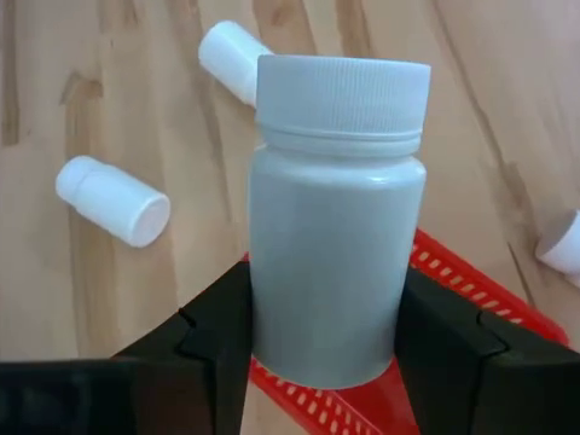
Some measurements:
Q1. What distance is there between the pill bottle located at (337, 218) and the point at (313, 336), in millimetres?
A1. 27 millimetres.

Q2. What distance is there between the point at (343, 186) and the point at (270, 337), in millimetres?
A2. 39 millimetres.

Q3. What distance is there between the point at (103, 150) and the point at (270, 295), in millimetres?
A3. 271 millimetres.

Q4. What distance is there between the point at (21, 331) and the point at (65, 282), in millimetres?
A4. 45 millimetres.

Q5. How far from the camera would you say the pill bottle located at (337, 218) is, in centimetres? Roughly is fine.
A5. 7 centimetres.

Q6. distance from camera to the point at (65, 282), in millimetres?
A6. 281 millimetres.

